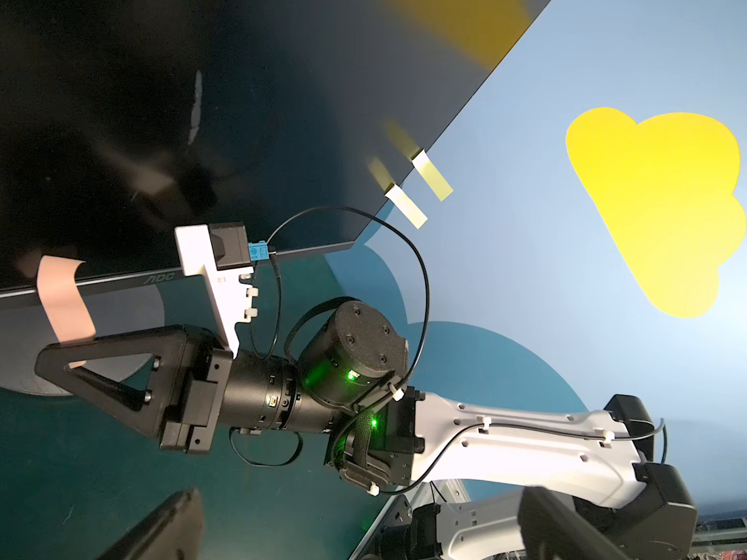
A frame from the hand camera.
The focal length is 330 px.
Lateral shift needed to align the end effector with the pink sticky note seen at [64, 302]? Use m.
0.180 left
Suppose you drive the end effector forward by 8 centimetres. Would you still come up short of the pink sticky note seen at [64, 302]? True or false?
True.
